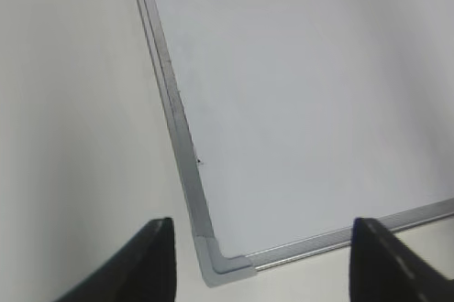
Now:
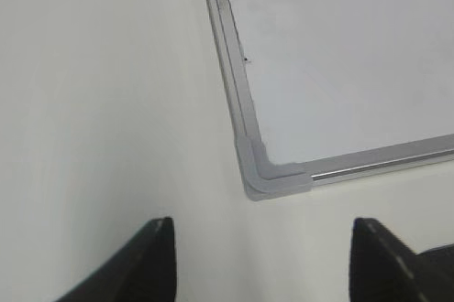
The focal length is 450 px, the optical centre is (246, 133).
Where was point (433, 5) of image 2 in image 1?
[353, 104]
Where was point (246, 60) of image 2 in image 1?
[199, 162]
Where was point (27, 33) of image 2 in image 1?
out of view
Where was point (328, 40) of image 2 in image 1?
[268, 140]
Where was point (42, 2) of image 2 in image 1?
[8, 107]
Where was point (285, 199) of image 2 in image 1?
[236, 286]
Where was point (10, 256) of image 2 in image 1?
out of view
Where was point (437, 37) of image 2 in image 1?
[355, 134]
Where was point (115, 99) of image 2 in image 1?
[86, 203]
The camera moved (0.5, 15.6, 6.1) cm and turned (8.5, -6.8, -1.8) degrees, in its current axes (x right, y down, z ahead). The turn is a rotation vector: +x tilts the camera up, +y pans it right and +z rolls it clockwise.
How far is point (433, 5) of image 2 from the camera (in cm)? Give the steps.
Match in image 1: (353, 104)
Lens distortion: small
Without the rotation = (353, 104) rotated by (-8.5, 6.8, 1.8) degrees = (412, 175)
Disparity in y = 175 - 5 = 170 px
Pixels from centre = 175 - 133 = 42 px
Depth = (focal length × move down - pixels from centre × move ahead) / disparity = (450 × 15.6 - 42 × 6.1) / 170 = (7020 - 256.2) / 170 = 6763.8 / 170 = 39.8 cm
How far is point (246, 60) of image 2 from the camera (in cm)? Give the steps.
Match in image 1: (199, 162)
Lens distortion: small
Without the rotation = (199, 162) rotated by (-8.5, 6.8, 1.8) degrees = (250, 229)
Disparity in y = 229 - 60 = 169 px
Pixels from centre = 229 - 133 = 96 px
Depth = (focal length × move down - pixels from centre × move ahead) / disparity = (450 × 15.6 - 96 × 6.1) / 169 = (7020 - 585.6) / 169 = 6434.4 / 169 = 38.1 cm
